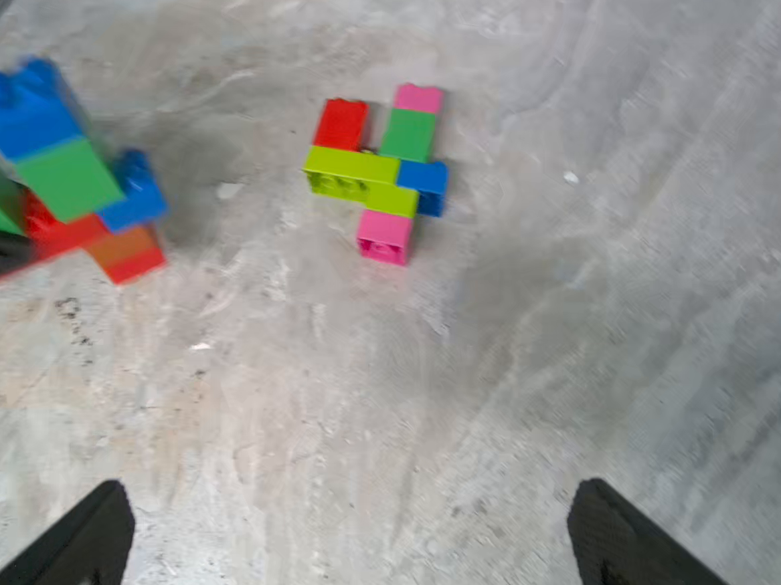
A gripper closing on the dark green lego brick seen at (67, 174) needs an opening of about 3.4 centimetres.
Comparing the dark green lego brick seen at (67, 174) with the blue brick seen at (423, 176), the object at greater depth is the blue brick.
